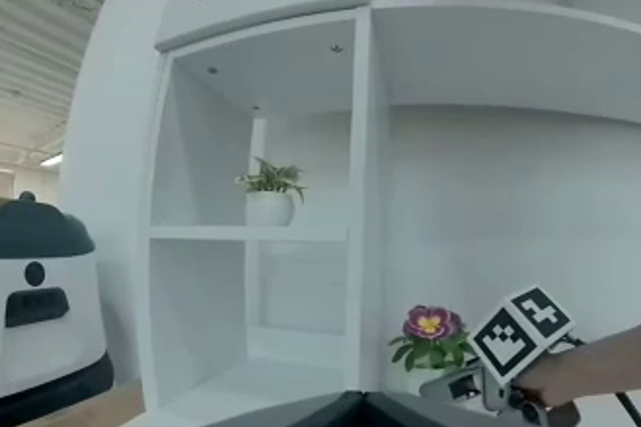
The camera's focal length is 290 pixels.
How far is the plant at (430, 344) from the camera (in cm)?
42.5
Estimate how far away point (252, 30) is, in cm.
29.5
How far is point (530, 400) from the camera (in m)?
0.26
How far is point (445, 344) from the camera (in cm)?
39.8
